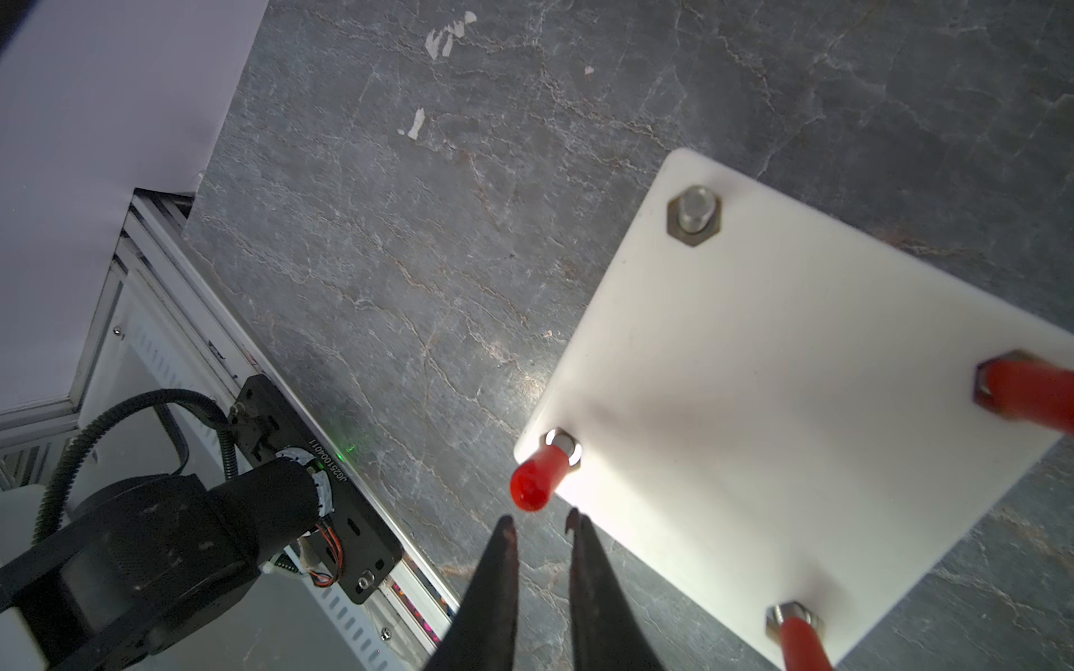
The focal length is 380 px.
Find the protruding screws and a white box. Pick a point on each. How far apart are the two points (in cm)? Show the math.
Protruding screws: at (692, 214), depth ≈ 10.1 cm
White box: at (785, 407), depth ≈ 10.1 cm
Gap in the image plane ≈ 5.4 cm
Depth gap = 10.1 - 10.1 = 0.0 cm
Straight-line distance = √(gap in the image plane² + depth gap²) = √(5.4² + 0.0²) = 5.4 cm
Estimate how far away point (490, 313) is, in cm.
25.1
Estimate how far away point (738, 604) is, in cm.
11.1
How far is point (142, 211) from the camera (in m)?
0.363
